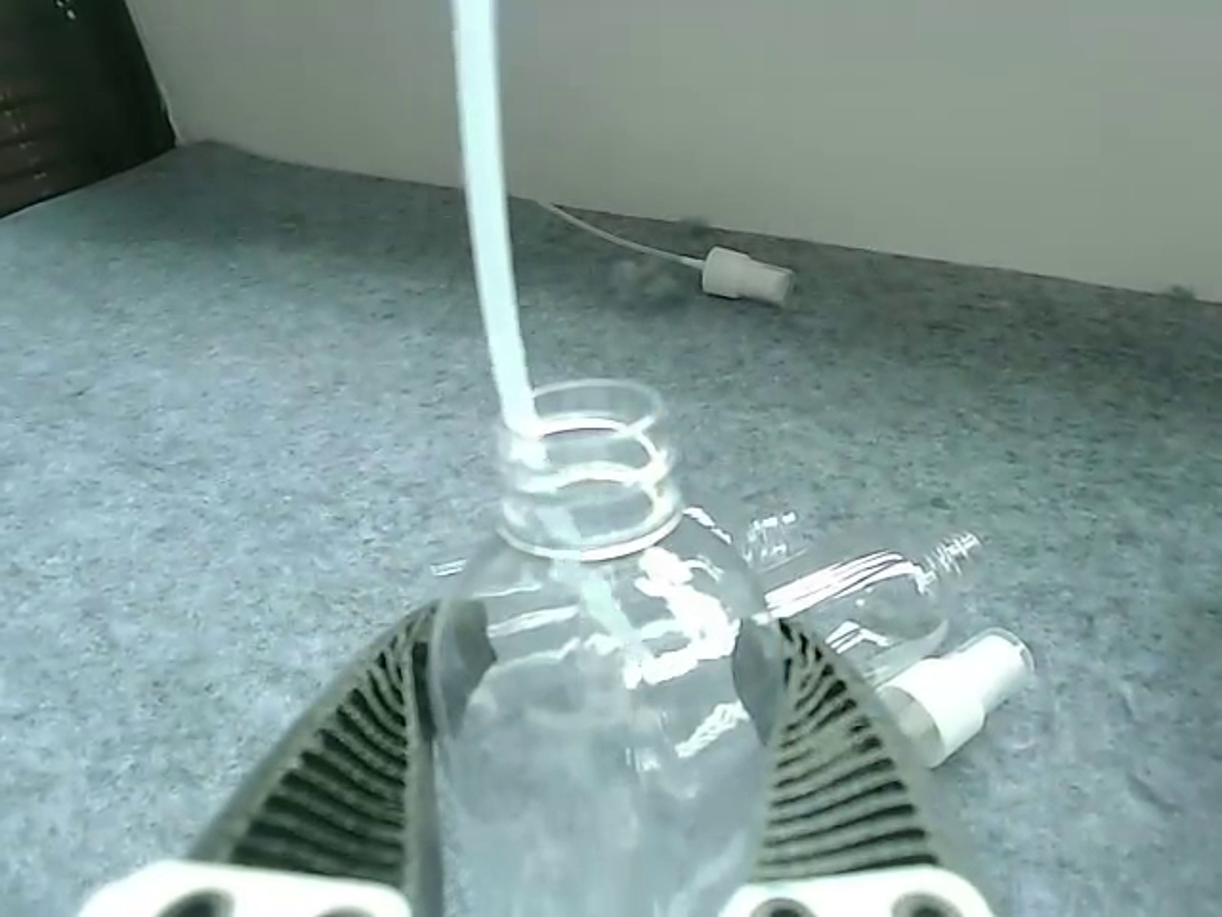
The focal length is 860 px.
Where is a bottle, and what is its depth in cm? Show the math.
Location: (608, 667)
Opposite edges: (430, 648), (781, 648)
Span in the image = 781 − 430 = 351 px
Actual span ≈ 4.4 cm
Distance = focal length × actual span / span in the image = 860 × 4.4 / 351 = 10.8 cm
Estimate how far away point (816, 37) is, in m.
0.414
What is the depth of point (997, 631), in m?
0.249
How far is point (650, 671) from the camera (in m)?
0.103
